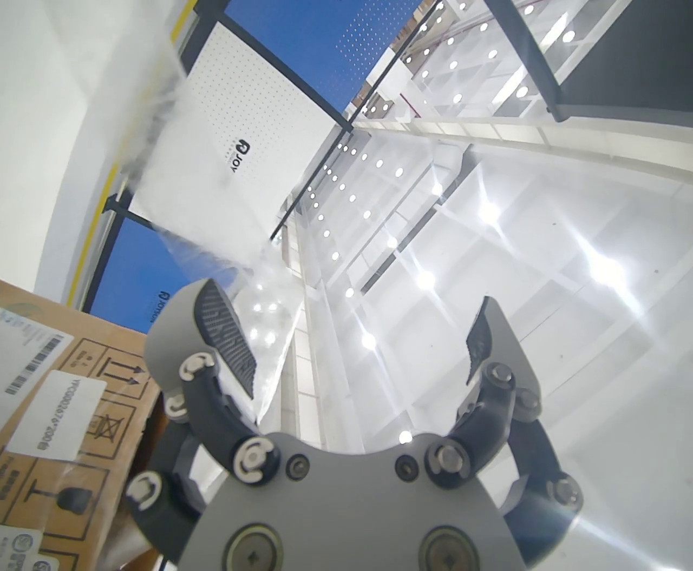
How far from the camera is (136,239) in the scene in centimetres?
202.2

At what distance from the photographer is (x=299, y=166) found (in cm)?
202.5

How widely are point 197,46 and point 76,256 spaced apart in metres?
1.67

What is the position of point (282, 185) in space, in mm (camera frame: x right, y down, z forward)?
(-571, -808, 2073)

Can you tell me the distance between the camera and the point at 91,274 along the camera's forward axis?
2103 mm

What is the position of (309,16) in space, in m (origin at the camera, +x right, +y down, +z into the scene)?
(-0.289, -1.723, 1.545)

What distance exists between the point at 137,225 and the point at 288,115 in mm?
1459

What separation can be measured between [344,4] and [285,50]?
48.2cm

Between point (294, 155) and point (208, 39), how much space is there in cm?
85.0

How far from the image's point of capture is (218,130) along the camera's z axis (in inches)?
69.80

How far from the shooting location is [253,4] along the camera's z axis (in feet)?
4.77

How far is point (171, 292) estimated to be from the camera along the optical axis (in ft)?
7.62

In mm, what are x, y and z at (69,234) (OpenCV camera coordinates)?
(-1826, -327, 1536)

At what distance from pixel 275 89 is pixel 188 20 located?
0.60 metres

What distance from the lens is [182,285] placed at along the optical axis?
2.31 m

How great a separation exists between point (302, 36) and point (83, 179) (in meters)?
1.60

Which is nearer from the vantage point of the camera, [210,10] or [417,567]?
[417,567]

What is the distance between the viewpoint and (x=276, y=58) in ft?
5.35

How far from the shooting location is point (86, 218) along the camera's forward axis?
64.52 inches
